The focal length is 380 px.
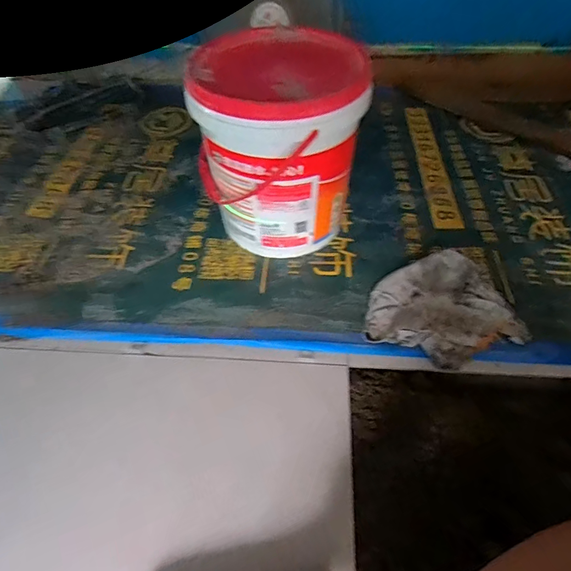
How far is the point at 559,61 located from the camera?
1.218 meters

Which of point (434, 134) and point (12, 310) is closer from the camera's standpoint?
point (12, 310)

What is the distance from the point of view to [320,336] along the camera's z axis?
698mm

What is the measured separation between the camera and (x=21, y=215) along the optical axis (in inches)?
36.23

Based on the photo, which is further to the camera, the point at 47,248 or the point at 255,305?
the point at 47,248

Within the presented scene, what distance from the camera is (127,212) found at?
921mm

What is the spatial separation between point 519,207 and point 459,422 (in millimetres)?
576

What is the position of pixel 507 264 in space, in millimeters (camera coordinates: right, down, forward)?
(462, -44, 791)

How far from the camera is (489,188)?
93.6 centimetres

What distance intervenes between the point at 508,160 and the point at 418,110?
312 millimetres

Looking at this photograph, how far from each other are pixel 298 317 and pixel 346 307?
0.094m

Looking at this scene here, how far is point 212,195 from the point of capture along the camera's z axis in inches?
29.83

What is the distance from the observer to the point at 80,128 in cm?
114.9

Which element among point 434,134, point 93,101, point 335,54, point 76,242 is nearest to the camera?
point 335,54

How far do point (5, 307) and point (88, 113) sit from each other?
74.2 cm

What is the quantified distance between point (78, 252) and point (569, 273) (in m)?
1.048

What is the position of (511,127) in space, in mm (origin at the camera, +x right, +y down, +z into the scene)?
(748, -524, 1259)

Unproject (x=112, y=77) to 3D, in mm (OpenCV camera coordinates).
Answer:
(-613, -739, 1349)

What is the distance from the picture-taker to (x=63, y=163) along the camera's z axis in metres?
1.051

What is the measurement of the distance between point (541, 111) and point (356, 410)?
3.949 feet

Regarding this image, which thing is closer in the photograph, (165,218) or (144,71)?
(165,218)

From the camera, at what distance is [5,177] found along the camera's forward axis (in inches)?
39.87

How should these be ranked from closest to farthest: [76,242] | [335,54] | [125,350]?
1. [335,54]
2. [125,350]
3. [76,242]
